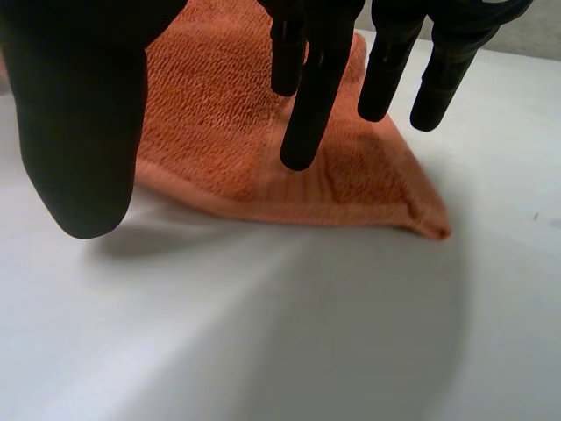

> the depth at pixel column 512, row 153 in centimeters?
Approx. 18.8 centimetres.
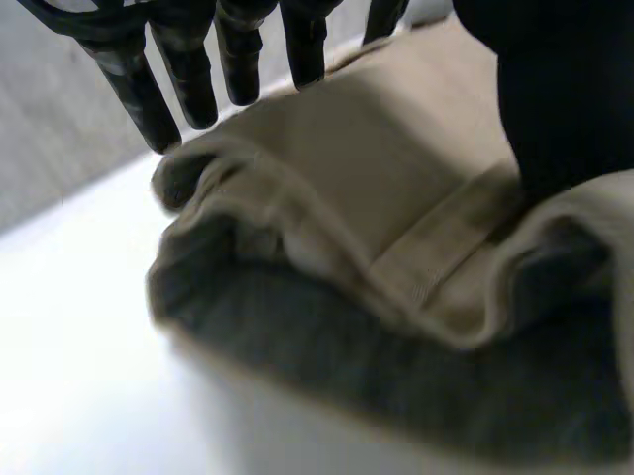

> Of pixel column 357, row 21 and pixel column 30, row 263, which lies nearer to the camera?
Pixel column 30, row 263.
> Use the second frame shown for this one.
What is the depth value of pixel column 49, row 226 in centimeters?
Approx. 44.5 centimetres.
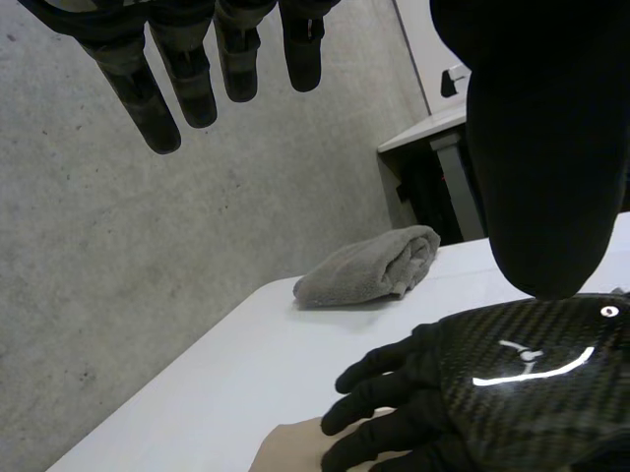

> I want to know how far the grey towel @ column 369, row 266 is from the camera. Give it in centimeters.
Approx. 56.9 centimetres.
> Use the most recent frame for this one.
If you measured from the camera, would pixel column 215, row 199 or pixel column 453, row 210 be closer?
Pixel column 215, row 199.
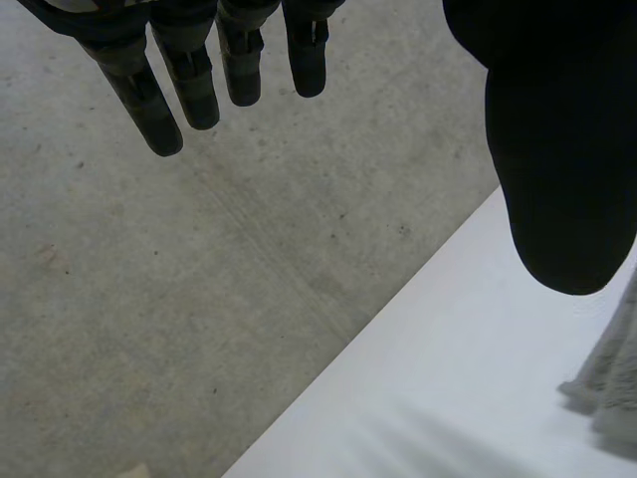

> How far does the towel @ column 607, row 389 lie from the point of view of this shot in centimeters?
Approx. 24.9 centimetres.
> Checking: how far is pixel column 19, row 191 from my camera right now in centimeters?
Approx. 55.3 centimetres.
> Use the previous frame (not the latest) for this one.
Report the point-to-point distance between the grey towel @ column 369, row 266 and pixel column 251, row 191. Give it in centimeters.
Approx. 51.5 centimetres.
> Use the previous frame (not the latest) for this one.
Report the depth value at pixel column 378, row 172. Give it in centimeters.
Approx. 168.4 centimetres.
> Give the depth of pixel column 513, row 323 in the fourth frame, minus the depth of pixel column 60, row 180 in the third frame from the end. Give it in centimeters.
-15.0 centimetres.
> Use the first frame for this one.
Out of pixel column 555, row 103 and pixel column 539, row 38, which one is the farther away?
Pixel column 539, row 38.
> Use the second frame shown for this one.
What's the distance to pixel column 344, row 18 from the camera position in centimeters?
Approx. 78.0 centimetres.
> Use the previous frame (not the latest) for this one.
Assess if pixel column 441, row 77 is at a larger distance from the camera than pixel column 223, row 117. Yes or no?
Yes.
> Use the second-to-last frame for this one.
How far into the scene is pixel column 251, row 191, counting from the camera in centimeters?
Approx. 99.2 centimetres.
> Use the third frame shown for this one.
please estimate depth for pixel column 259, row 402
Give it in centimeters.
Approx. 46.8 centimetres.
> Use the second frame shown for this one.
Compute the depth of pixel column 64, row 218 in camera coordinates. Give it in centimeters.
Approx. 44.8 centimetres.
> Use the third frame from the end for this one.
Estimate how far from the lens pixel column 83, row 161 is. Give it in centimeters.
Approx. 53.7 centimetres.
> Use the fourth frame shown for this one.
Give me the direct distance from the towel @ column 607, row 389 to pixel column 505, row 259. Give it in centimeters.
Approx. 26.3 centimetres.
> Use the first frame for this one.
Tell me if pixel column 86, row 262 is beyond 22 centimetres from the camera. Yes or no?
No.
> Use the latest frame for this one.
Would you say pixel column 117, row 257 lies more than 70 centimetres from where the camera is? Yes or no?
No.
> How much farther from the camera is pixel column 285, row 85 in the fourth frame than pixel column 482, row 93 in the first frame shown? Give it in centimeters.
40.3 centimetres.
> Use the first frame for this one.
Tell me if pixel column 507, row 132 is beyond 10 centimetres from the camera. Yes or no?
Yes.
